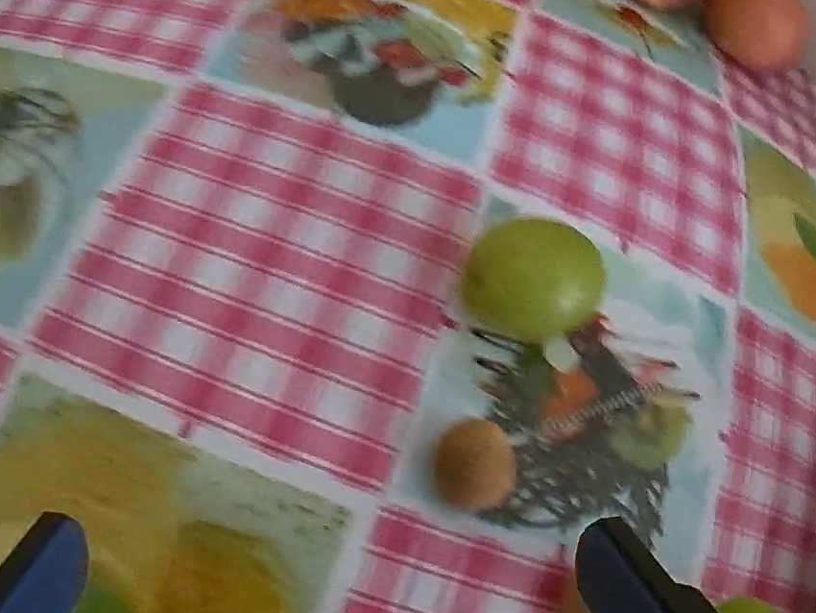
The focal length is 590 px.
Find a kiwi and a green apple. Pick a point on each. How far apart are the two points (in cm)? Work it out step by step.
Kiwi: pixel (472, 464), depth ≈ 15.7 cm
Green apple: pixel (533, 277), depth ≈ 16.6 cm
Difference in the image plane ≈ 5.7 cm
Depth difference = 16.6 - 15.7 = 0.9 cm
Straight-line distance = √(difference in the image plane² + depth difference²) = √(5.7² + 0.9²) = 5.8 cm
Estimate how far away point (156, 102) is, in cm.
21.2
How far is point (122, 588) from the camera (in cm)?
15.4
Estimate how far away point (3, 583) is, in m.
0.075
